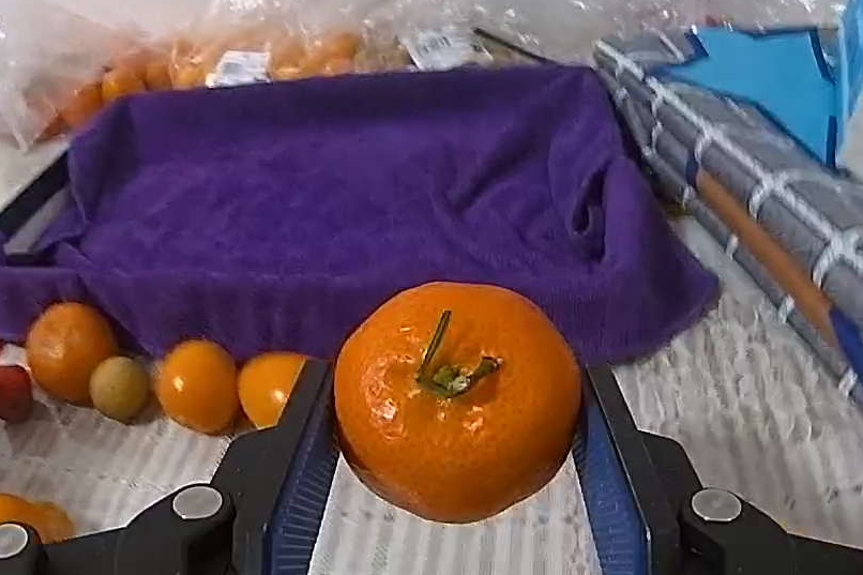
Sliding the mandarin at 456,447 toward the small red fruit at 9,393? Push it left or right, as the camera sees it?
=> left
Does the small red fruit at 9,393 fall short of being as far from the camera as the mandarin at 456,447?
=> no
